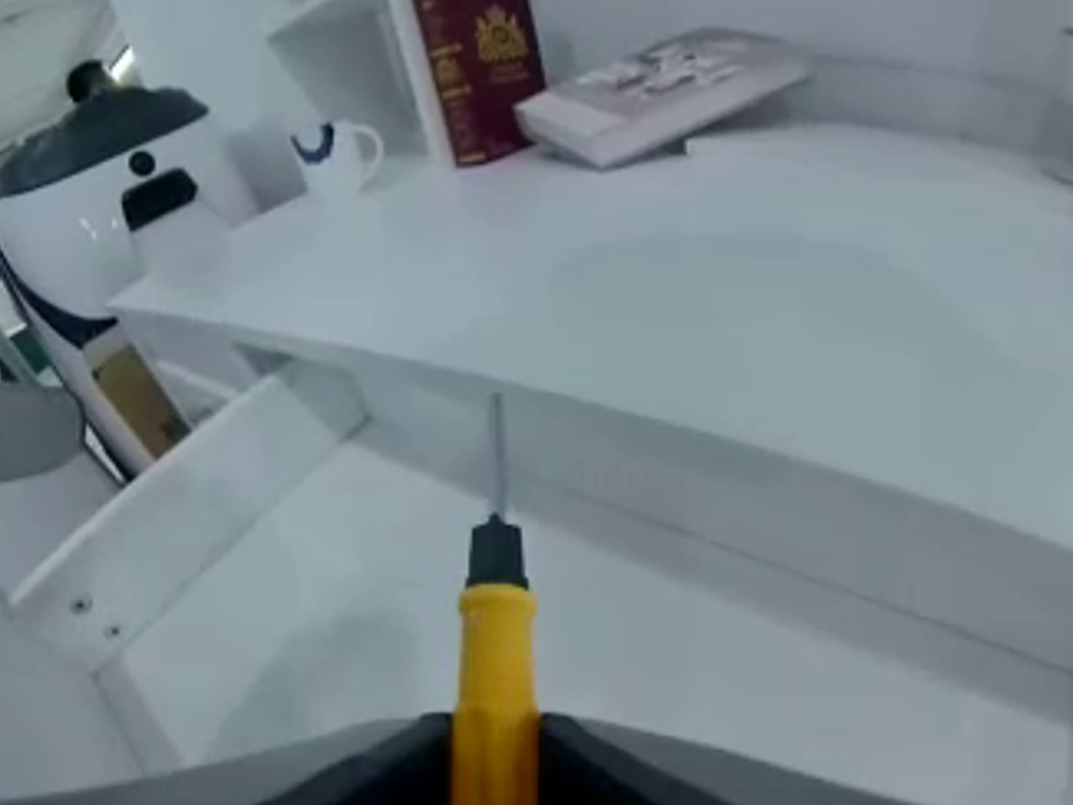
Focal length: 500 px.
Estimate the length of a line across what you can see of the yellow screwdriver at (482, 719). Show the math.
Real size: about 1.8 cm
Edges: (453, 719), (536, 719)
Apparent size = 536 - 453 = 83 px
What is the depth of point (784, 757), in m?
0.184
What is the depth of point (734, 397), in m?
0.156
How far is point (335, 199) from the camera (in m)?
0.563
